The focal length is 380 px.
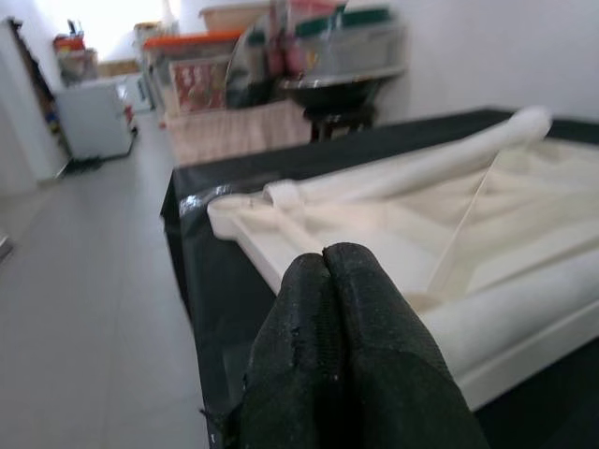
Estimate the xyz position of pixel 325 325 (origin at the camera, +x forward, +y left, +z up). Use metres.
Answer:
(0.066, -0.004, -0.017)

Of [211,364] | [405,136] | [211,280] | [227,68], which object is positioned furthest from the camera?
[227,68]

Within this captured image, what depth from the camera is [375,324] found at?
0.215 ft

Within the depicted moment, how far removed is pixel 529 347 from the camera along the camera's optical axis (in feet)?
0.733

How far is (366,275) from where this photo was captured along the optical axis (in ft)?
0.255

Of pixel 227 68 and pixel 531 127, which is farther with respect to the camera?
pixel 227 68

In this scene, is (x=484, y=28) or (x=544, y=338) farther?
(x=484, y=28)

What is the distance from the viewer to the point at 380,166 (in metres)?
0.554

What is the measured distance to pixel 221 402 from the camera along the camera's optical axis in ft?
0.879

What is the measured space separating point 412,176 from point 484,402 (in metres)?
0.324

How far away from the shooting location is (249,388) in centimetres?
6.4

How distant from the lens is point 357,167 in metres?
0.693

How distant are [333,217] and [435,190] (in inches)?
6.12

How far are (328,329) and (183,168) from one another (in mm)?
769

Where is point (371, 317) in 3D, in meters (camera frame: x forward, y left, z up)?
(0.067, -0.012, -0.016)

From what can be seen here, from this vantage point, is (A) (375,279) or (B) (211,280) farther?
(B) (211,280)

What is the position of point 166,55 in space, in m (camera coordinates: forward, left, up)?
(1.295, 0.467, 0.586)

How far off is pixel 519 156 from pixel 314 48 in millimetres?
815

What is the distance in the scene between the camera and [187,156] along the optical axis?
1.408m

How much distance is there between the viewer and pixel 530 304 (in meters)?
0.217

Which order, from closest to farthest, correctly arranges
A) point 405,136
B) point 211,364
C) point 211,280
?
1. point 211,364
2. point 211,280
3. point 405,136

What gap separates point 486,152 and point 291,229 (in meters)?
0.319

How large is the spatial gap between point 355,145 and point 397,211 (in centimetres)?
41.9
